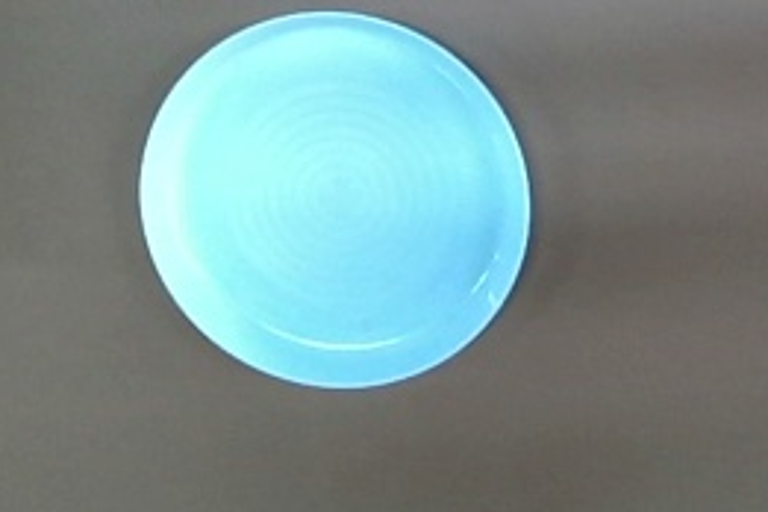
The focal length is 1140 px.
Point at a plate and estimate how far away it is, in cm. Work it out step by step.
Position in the image: (336, 178)
Edges: (142, 200), (528, 200)
Size in pixels = 528 − 142 = 386 px
Actual size ≈ 18.8 cm
Distance from the camera = focal length × actual size ÷ size in pixels = 1140 × 18.8 ÷ 386 = 55.5 cm
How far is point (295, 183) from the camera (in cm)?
55.5
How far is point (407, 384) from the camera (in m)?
0.58
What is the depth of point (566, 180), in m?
0.55
